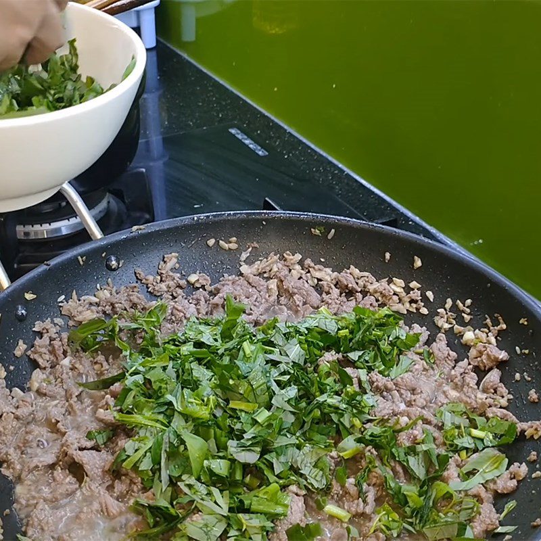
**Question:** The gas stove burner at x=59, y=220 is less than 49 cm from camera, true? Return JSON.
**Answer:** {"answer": false}

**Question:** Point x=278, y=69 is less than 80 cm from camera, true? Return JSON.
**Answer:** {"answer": false}

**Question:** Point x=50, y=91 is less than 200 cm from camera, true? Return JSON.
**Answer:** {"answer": true}

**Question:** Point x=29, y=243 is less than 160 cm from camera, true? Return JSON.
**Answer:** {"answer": true}

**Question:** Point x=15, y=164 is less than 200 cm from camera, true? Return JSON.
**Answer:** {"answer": true}

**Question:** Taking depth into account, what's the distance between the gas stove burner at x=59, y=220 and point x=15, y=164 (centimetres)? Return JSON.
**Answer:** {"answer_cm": 16.1}

